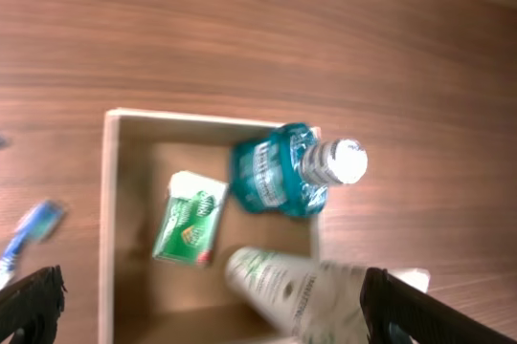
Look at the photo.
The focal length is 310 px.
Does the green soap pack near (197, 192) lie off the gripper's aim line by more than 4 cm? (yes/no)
Yes

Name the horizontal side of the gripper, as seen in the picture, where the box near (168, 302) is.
left

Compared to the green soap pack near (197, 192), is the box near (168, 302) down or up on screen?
down

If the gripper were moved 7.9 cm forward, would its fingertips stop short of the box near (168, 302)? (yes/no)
Yes

